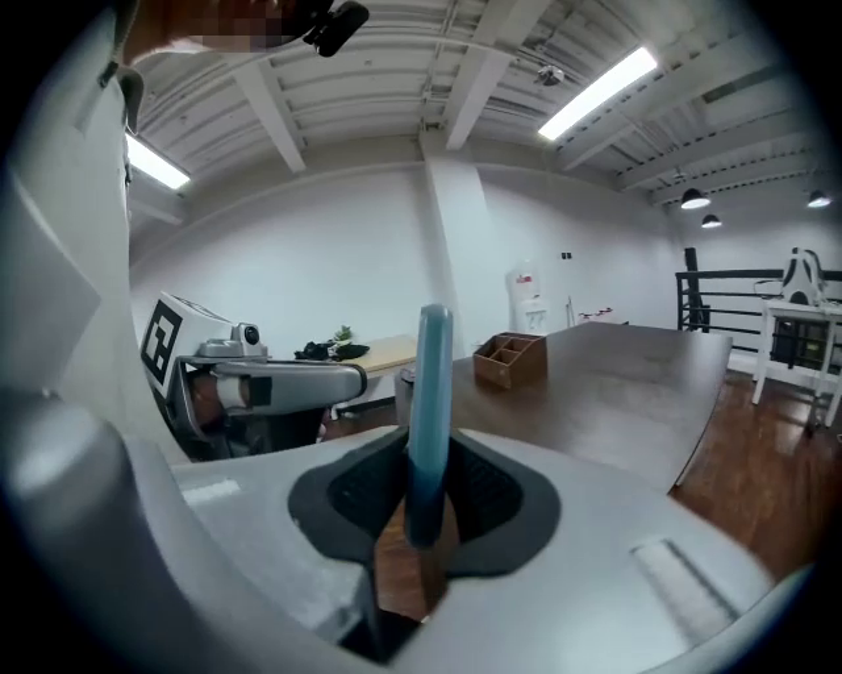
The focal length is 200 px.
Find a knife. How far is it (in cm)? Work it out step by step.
Position in the image: (430, 423)
Edges: (410, 424), (451, 427)
Size in pixels = sqrt((451 - 410)**2 + (427 - 424)**2) = 41 px
Real size ~ 1.9 cm
Distance = focal length * real size / size in pixels = 200 * 1.9 / 41 = 9.3 cm
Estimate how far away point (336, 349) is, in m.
1.393
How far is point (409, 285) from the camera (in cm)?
204.5
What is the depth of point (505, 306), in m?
2.023
